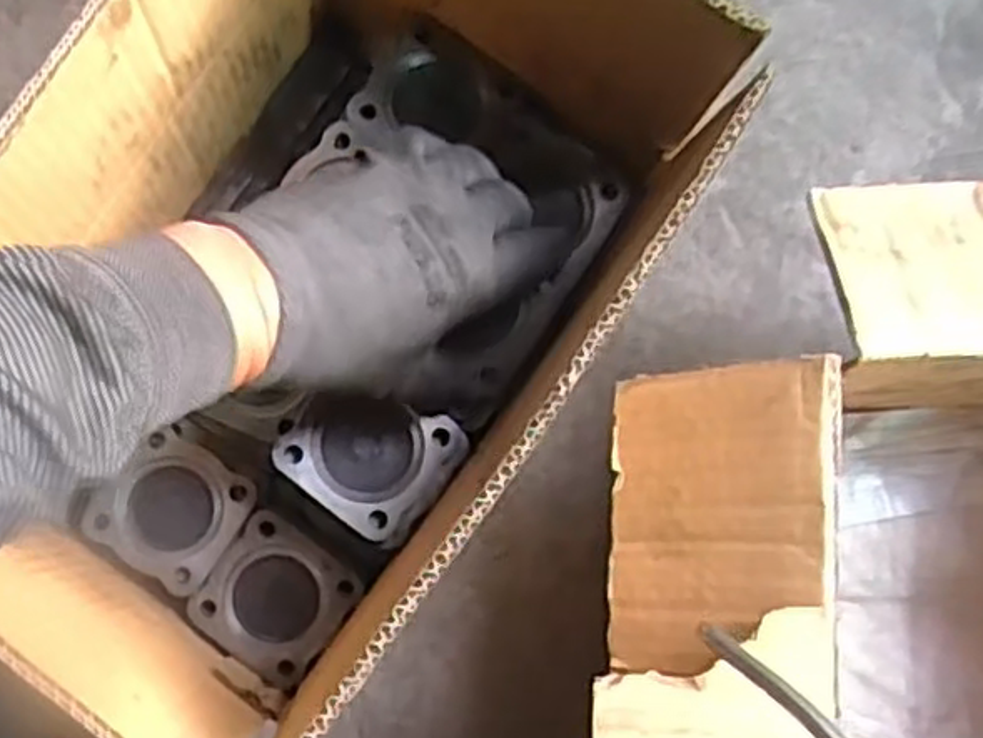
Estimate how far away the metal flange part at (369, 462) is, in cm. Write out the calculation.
Edges: (302, 404), (431, 503)
True size ≈ 7.6 cm
Apparent size = √((431 − 302)² + (503 − 404)²) = 163 px
Focal length ≈ 1070 px
Depth = focal length × true size / apparent size = 1070 × 7.6 / 163 = 49.9 cm
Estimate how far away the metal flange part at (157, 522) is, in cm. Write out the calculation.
Edges: (90, 493), (210, 572)
True size ≈ 7.2 cm
Apparent size = √((210 − 90)² + (572 − 493)²) = 144 px
Depth = focal length × true size / apparent size = 1070 × 7.2 / 144 = 53.5 cm
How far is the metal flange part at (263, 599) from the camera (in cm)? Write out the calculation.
Edges: (314, 541), (230, 656)
True size ≈ 7.0 cm
Apparent size = √((314 − 230)² + (656 − 541)²) = 142 px
Depth = focal length × true size / apparent size = 1070 × 7.0 / 142 = 52.7 cm
